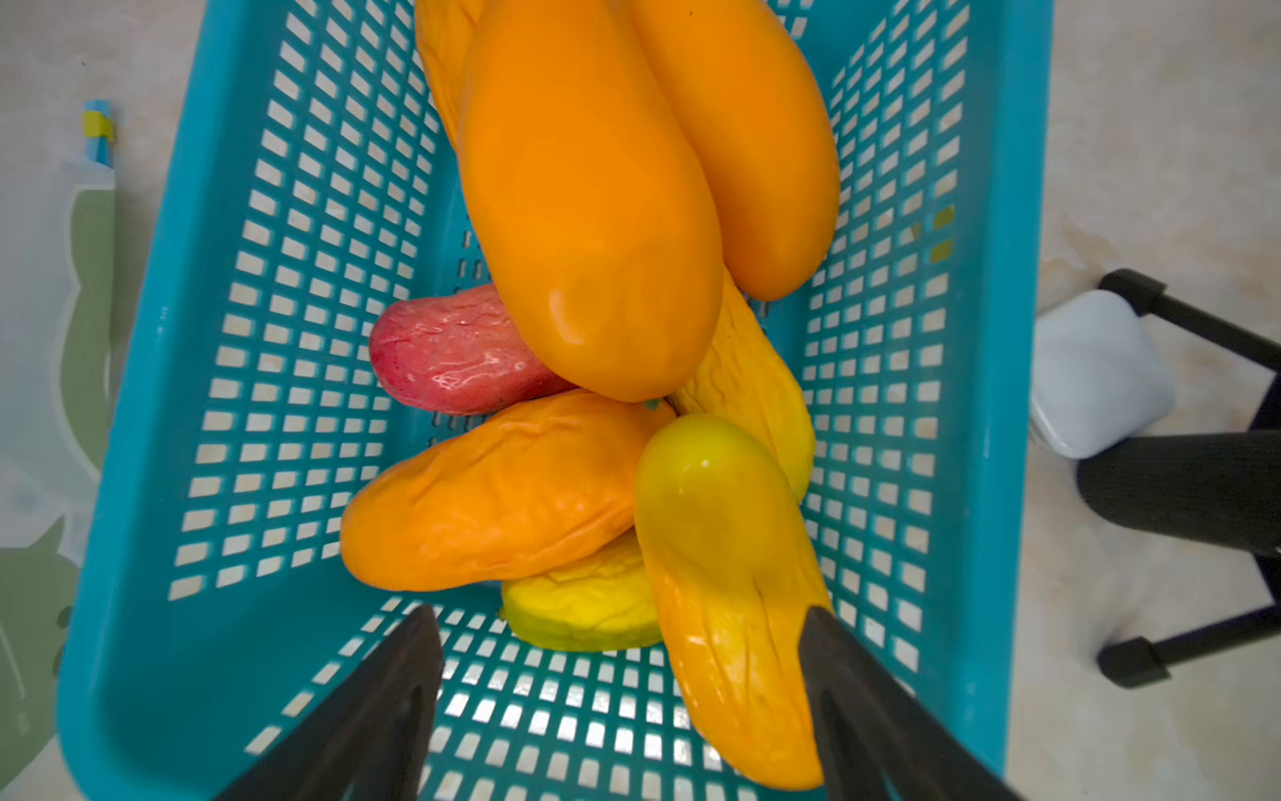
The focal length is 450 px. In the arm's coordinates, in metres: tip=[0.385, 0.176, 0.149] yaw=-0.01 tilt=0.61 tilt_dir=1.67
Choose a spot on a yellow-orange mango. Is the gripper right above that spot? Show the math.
Yellow-orange mango: at (727, 555)
Spot straight below the gripper: (639, 584)
Offset right in the image ~ 0.025 m
Offset up in the image ~ 0.010 m
Image right, in the arm's axes = (cos(yaw), sin(yaw)) = (cos(-0.01), sin(-0.01)) = (1.000, -0.010)
Image up, in the arm's axes = (-sin(yaw), cos(yaw)) = (0.010, 1.000)
Move = offset right * image right + offset up * image up = 0.025 * (1.000, -0.010) + 0.010 * (0.010, 1.000) = (0.025, 0.010) m
Target = tip + move = (0.385, 0.176) + (0.025, 0.010) = (0.410, 0.186) m
Length of the move = sqrt(0.025**2 + 0.010**2) = 0.027 m
Lined up (within 0.02 m)? 0.027 >= 0.02, so no
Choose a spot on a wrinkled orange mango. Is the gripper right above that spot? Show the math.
Wrinkled orange mango: at (498, 492)
Spot straight below the gripper: (639, 584)
Offset right in the image ~ -0.050 m
Offset up in the image ~ 0.024 m
Image right, in the arm's axes = (cos(yaw), sin(yaw)) = (cos(-0.01), sin(-0.01)) = (1.000, -0.010)
Image up, in the arm's axes = (-sin(yaw), cos(yaw)) = (0.010, 1.000)
Move = offset right * image right + offset up * image up = -0.050 * (1.000, -0.010) + 0.024 * (0.010, 1.000) = (-0.050, 0.025) m
Target = tip + move = (0.385, 0.176) + (-0.050, 0.025) = (0.335, 0.201) m
Length of the move = sqrt((-0.050)**2 + 0.025**2) = 0.056 m
Lined up (within 0.02 m)? 0.056 >= 0.02, so no
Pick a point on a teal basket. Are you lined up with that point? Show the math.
Teal basket: at (209, 277)
Spot straight below the gripper: (639, 584)
Offset right in the image ~ -0.137 m
Offset up in the image ~ 0.089 m
Image right, in the arm's axes = (cos(yaw), sin(yaw)) = (cos(-0.01), sin(-0.01)) = (1.000, -0.010)
Image up, in the arm's axes = (-sin(yaw), cos(yaw)) = (0.010, 1.000)
Move = offset right * image right + offset up * image up = -0.137 * (1.000, -0.010) + 0.089 * (0.010, 1.000) = (-0.136, 0.090) m
Target = tip + move = (0.385, 0.176) + (-0.136, 0.090) = (0.249, 0.266) m
Length of the move = sqrt((-0.136)**2 + 0.090**2) = 0.163 m
Lined up (within 0.02 m)? 0.163 >= 0.02, so no
